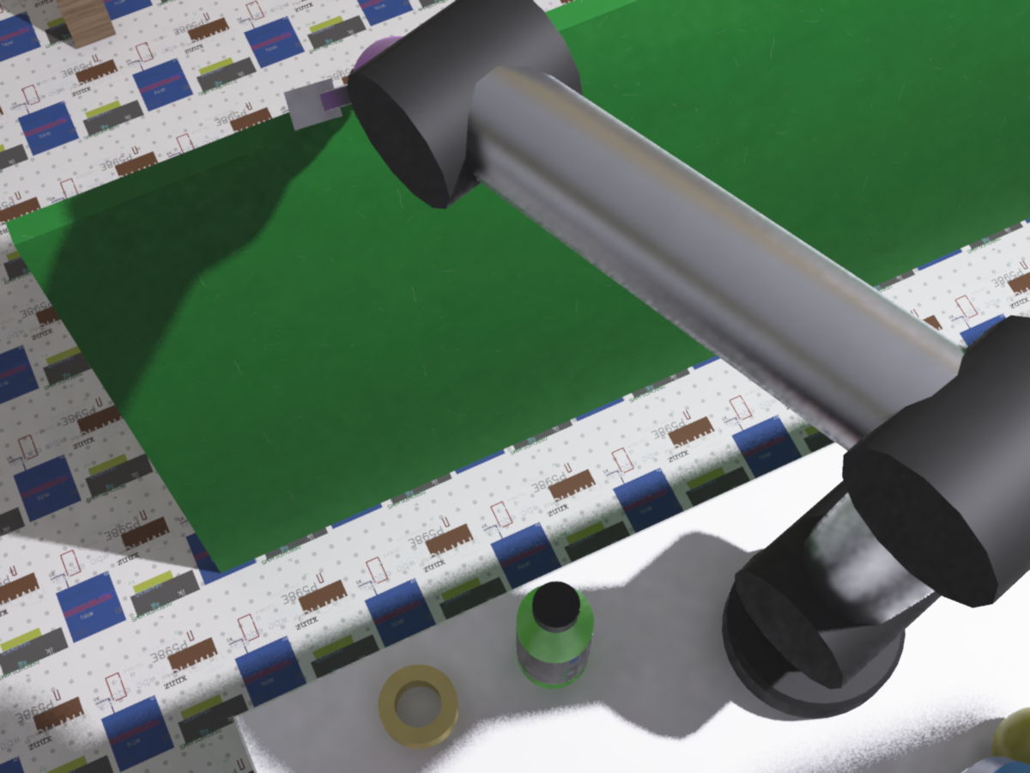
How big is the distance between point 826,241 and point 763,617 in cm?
85.8

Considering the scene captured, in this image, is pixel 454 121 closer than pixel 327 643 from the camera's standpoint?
Yes

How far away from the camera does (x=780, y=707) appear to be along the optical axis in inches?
41.18

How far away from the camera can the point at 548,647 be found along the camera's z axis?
0.977 meters

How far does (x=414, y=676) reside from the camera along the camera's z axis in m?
1.051

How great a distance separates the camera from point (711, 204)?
777 millimetres

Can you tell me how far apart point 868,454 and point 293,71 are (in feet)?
5.039

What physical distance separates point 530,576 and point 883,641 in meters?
0.901

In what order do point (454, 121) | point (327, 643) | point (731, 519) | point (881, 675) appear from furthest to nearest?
1. point (327, 643)
2. point (731, 519)
3. point (881, 675)
4. point (454, 121)

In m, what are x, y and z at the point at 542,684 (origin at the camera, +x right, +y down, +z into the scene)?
(0.019, 0.205, 1.060)

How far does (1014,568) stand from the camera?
26.38 inches

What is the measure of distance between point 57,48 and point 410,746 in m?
1.385

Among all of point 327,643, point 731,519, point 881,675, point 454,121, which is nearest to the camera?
point 454,121

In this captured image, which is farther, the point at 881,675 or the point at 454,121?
the point at 881,675

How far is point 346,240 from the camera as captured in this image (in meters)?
1.266

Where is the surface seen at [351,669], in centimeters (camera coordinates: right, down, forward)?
(-11.4, 19.7, 107.2)

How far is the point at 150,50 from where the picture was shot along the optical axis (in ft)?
6.884

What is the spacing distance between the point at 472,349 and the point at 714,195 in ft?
2.621

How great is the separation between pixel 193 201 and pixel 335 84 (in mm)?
993

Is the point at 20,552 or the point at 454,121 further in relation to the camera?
the point at 20,552

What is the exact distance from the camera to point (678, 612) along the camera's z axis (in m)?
1.087

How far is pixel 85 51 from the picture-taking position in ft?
6.884

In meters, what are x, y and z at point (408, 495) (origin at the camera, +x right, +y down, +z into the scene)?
(-0.128, 0.130, 1.843)
